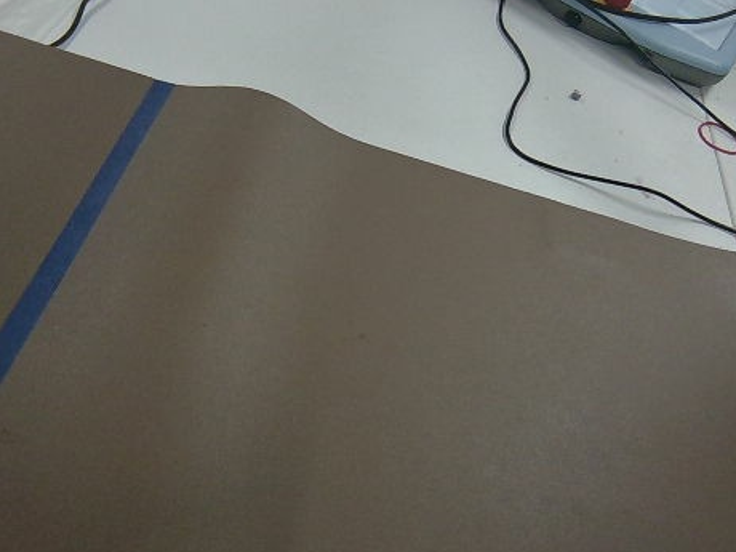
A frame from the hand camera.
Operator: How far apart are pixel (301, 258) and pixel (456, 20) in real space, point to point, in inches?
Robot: 17.4 in
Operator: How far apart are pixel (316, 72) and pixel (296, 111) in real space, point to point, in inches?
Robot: 8.7 in
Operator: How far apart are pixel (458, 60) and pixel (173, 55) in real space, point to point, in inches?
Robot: 9.5 in
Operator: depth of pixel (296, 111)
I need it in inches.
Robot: 14.8 in
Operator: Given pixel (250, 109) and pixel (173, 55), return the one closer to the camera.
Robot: pixel (250, 109)
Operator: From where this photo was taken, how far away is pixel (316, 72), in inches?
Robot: 23.0 in
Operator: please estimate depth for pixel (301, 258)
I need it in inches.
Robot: 12.6 in
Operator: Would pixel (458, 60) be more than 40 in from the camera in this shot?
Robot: no
